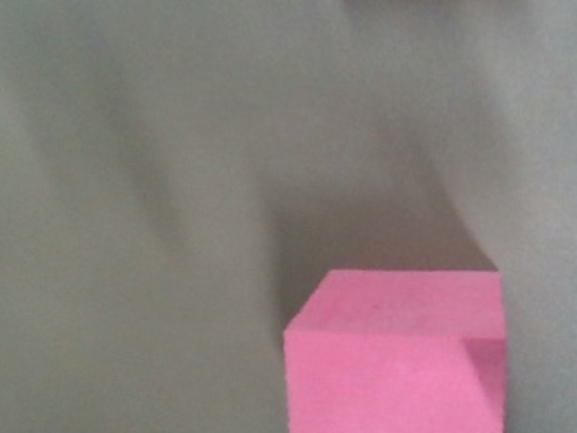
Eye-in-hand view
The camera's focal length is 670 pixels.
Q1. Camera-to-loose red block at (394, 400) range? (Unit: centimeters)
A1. Approx. 17.7 centimetres

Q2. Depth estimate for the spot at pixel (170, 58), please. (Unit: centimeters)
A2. Approx. 24.1 centimetres

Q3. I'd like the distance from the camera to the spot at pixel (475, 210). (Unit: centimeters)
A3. Approx. 22.0 centimetres

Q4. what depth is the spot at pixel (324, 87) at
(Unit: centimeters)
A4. Approx. 22.7 centimetres

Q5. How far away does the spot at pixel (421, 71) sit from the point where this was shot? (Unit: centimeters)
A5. Approx. 21.7 centimetres

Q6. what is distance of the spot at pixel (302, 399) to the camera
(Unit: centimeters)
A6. Approx. 18.4 centimetres

